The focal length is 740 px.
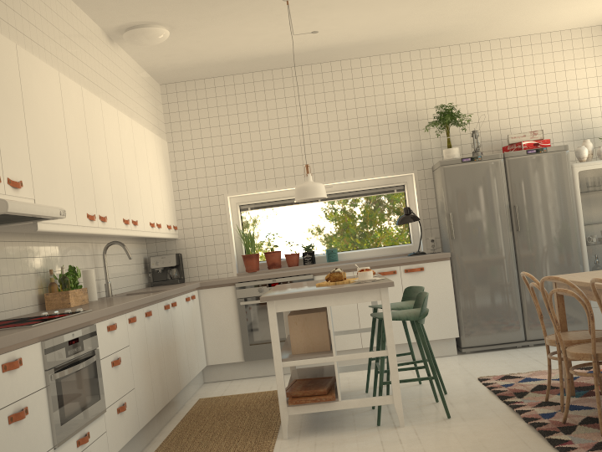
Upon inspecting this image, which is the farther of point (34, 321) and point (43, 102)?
point (43, 102)

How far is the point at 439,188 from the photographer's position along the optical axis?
22.7ft

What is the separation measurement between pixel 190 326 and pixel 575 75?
4344mm

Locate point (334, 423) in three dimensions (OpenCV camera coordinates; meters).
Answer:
(0.21, 1.25, 4.63)

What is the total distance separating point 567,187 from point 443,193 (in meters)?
1.09

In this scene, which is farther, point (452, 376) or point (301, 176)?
point (301, 176)

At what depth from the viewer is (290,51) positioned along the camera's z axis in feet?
22.1

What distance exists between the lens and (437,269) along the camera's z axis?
21.8ft

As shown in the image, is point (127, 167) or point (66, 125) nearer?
point (66, 125)

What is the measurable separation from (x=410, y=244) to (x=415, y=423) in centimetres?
314

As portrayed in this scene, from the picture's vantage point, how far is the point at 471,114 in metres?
6.68

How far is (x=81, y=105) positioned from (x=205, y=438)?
225cm

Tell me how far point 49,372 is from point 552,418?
2699 millimetres

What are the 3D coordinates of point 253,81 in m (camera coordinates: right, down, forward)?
(-0.46, -1.41, 7.32)

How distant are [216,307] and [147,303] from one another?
1.84 m

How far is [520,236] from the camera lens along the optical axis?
6670mm

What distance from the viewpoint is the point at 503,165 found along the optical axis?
6699 mm

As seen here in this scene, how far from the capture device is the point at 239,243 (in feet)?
24.4

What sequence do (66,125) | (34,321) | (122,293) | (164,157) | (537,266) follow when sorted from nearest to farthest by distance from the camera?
1. (34,321)
2. (66,125)
3. (122,293)
4. (537,266)
5. (164,157)

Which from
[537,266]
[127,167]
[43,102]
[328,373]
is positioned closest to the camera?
[43,102]

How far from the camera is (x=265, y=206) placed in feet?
24.5

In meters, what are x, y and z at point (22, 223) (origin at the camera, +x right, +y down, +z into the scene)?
(-1.42, -0.01, 3.76)

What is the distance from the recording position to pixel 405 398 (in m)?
5.15
